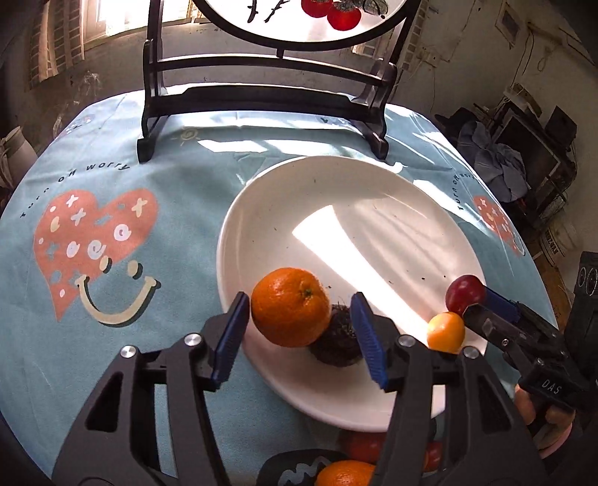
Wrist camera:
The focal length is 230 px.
1. How far is pixel [468, 189] from where the picture was taken, in cm?
about 32.7 cm
2. Is the dark brown rough fruit seen at [336, 342] more in the foreground than the tablecloth seen at [112, 180]? (yes/no)
yes
3. what's the gap in depth from the orange mandarin seen at [290, 307] to the white plate seen at [374, 194]
I need it in cm.
about 14.4 cm
4. For the log: distance between the white plate seen at [374, 194] and pixel [469, 212], in cm?
about 18.3 cm
5. From the camera's viewpoint, is pixel [151, 117] closer in than the small orange fruit seen at [446, 332]? (yes/no)
no
